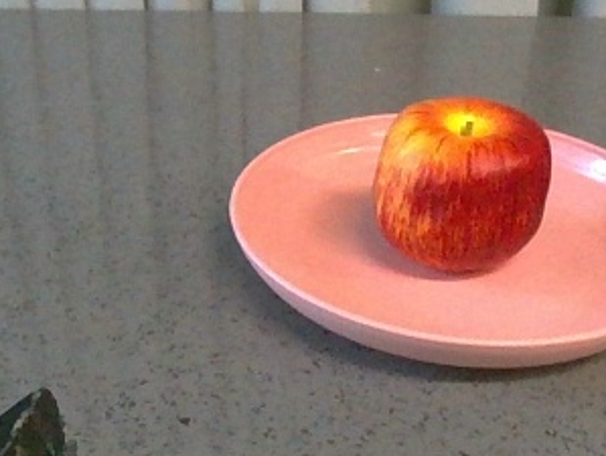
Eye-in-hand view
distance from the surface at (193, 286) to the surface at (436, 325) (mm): 101
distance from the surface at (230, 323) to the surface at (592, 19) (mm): 533
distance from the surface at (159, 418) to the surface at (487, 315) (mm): 130
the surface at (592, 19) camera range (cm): 70.8
